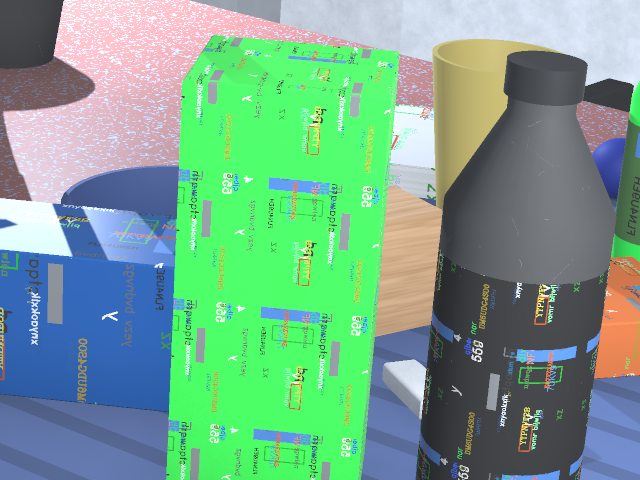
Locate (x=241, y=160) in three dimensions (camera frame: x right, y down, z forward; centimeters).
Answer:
(-2.9, -2.9, 59.5)

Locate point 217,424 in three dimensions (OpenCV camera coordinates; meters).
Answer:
(-0.040, 0.071, 0.633)

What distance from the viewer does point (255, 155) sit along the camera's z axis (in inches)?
23.37

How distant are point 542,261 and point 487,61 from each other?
1.340 ft

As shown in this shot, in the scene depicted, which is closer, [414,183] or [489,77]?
[489,77]

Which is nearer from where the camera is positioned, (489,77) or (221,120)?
(221,120)

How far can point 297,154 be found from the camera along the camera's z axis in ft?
1.943

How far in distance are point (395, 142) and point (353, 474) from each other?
0.469 metres

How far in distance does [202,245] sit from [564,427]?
157 millimetres

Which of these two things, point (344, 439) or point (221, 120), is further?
point (344, 439)

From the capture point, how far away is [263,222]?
60.2 centimetres

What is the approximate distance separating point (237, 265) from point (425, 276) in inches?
9.51

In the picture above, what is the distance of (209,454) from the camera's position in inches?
25.12

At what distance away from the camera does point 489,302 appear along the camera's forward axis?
0.612m

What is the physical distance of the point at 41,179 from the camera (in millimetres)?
1021

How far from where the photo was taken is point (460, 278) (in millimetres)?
618

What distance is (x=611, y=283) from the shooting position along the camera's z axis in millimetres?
840
